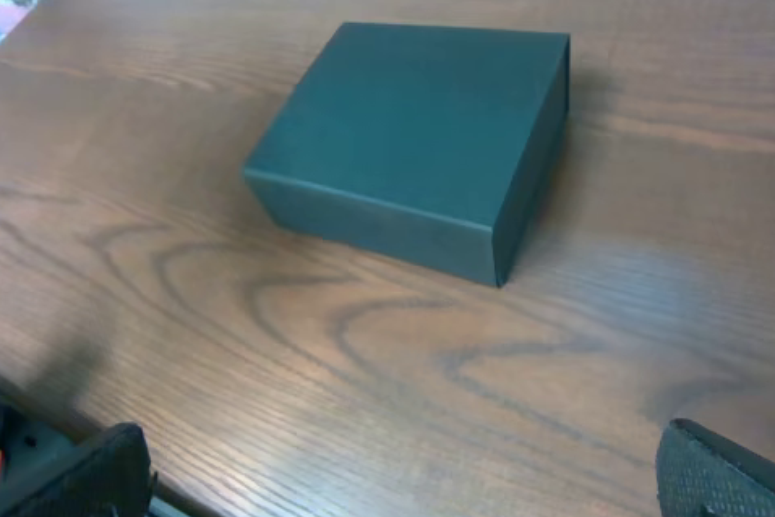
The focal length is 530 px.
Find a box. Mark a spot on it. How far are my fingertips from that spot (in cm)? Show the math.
Where the fingertips would meet: at (394, 463), depth ≈ 9.5 cm
Box: at (402, 158), depth ≈ 36.3 cm
Forward = object depth − fingertip depth = 36.3 − 9.5 = 26.8 cm
Right of the fingertips ≈ 0.5 cm
Down from the fingertips ≈ -11.2 cm
Total distance = √(forward² + right² + down²) = √(26.8² + 0.5² + (-11.2)²) = 29.1 cm
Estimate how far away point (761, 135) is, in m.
0.395
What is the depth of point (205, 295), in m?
0.468
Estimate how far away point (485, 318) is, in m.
0.385
